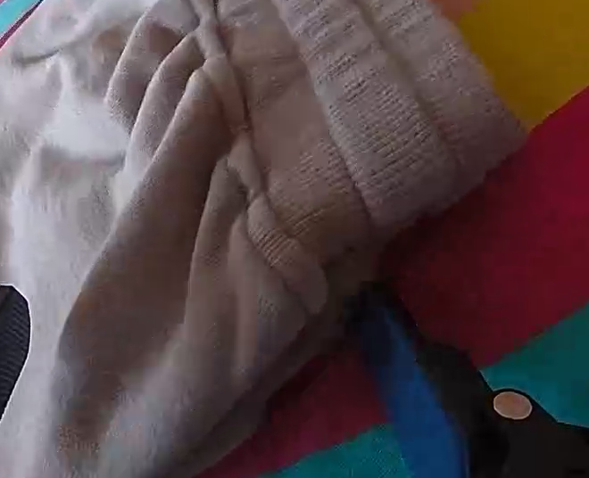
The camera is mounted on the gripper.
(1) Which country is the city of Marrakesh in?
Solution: Morocco
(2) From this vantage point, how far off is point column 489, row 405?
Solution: 3.3 inches
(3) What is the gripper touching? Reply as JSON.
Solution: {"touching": "light-colored knit garment"}
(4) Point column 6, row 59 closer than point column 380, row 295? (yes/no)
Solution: No
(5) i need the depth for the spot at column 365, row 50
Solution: 4.7 inches
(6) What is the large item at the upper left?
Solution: A piece of knit clothing
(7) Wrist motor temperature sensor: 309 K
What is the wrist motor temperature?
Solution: The wrist motor temperature is 309 K.
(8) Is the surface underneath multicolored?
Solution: Yes, it is.
